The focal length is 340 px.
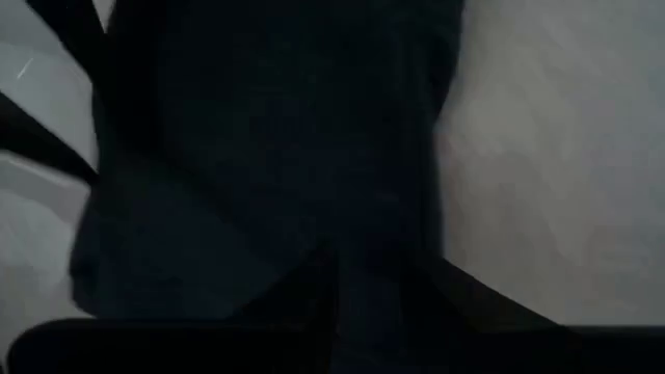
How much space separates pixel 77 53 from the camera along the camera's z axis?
5.14 inches

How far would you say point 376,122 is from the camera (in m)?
0.14

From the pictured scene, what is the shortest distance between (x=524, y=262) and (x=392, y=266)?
4.8cm

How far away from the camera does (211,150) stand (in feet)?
0.55

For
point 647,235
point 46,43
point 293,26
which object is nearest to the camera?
point 647,235

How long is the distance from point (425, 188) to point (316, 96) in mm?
62

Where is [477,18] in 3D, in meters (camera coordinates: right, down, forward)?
(0.054, -0.064, 0.126)

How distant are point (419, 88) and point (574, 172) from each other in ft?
0.20

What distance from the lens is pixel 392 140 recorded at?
13.6cm

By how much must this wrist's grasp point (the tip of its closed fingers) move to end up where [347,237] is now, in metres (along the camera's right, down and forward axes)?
(-0.005, 0.002, 0.033)

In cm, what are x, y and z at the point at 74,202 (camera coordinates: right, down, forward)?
(-17.4, 0.9, 22.3)

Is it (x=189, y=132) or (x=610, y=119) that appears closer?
(x=610, y=119)

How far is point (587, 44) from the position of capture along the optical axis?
113 mm

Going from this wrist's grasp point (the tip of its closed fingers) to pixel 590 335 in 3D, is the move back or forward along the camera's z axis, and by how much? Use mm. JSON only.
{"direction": "back", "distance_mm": 75}

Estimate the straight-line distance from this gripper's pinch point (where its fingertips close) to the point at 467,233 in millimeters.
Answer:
44

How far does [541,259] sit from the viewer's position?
0.12 metres

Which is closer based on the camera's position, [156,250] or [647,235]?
[647,235]

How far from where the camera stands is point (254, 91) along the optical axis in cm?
16.1

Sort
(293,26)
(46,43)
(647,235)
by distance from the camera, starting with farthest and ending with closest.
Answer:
(46,43)
(293,26)
(647,235)

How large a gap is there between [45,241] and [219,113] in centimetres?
18.0

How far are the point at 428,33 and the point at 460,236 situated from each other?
0.261 feet

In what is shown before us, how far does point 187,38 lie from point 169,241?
0.11 m

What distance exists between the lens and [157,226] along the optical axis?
179 millimetres

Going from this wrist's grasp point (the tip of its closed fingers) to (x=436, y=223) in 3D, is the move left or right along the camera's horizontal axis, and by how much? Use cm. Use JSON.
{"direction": "right", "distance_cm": 2.9}

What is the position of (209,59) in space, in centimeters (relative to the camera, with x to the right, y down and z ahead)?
(-6.5, -6.7, 17.3)

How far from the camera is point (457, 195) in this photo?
0.425 feet

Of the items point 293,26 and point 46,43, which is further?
point 46,43
